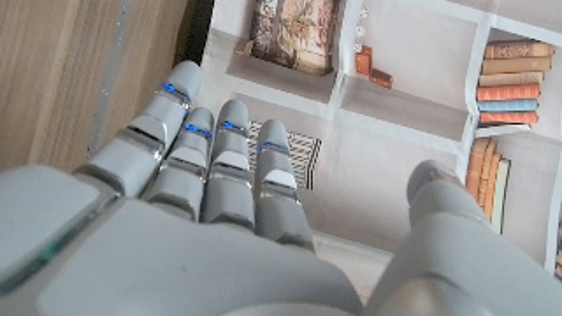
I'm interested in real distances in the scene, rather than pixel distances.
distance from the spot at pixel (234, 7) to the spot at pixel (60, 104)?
about 310 millimetres
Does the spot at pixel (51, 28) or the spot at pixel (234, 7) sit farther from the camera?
the spot at pixel (234, 7)
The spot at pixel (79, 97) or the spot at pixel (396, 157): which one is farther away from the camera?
the spot at pixel (396, 157)
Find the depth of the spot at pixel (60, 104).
about 264 millimetres
